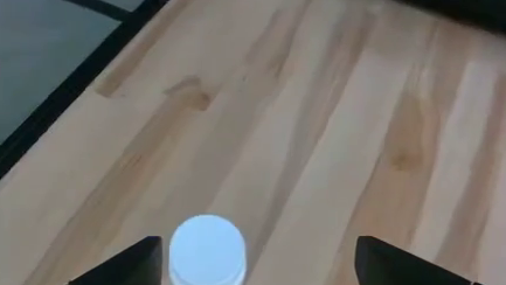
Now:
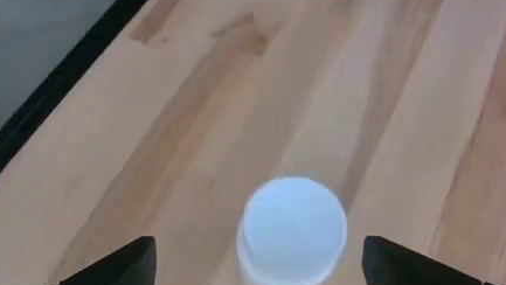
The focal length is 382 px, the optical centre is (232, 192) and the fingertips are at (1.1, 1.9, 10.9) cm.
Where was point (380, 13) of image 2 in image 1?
[303, 79]
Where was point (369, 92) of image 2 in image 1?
[291, 144]
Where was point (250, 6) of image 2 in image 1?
[197, 71]
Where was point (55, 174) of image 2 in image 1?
[26, 207]
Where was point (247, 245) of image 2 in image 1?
[173, 268]
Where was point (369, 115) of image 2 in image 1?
[290, 162]
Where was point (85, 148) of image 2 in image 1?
[54, 185]
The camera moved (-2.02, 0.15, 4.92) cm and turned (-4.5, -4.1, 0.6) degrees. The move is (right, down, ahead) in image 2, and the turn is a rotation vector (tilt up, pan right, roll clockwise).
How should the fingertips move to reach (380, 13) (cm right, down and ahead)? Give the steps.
In image 1: (303, 79)
Lens distortion: small
Without the rotation = (303, 79) rotated by (4.5, 4.1, -0.6) degrees = (333, 42)
Shift in x = 333 - 380 = -47 px
Pixels from centre = 333 - 232 = 101 px
Depth = (focal length × move right - pixels from centre × move ahead) / shift = (382 × (-2.02) - 101 × 4.92) / (-47) = (-771.64 - 496.92) / (-47) = -1268.56 / (-47) = 27.0 cm
Right of the camera ≈ 10.6 cm
Down from the camera ≈ -12.8 cm
Offset = (right, down, depth) - fingertips = (10.6, -12.8, 27.0) - (1.1, 1.9, 10.9) = (9.5, -14.7, 16.1) cm
Between the fingers? no
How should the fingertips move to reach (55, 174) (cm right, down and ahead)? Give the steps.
In image 1: (26, 207)
Lens distortion: small
Without the rotation = (26, 207) rotated by (4.5, 4.1, -0.6) degrees = (60, 179)
Shift in x = 60 - 55 = 5 px, too small to triangulate
Estimated depth ≈ 22.0 cm
Right of the camera = (x - centre x) × depth / focal length = (55 - 232) × 22.0 / 382 = -10.2 cm
Down from the camera = (y - centre y) × depth / focal length = (174 - 192) × 22.0 / 382 = -1.0 cm
Offset = (right, down, depth) - fingertips = (-10.2, -1.0, 22.0) - (1.1, 1.9, 10.9) = (-11.3, -2.9, 11.1) cm
Between the fingers? no
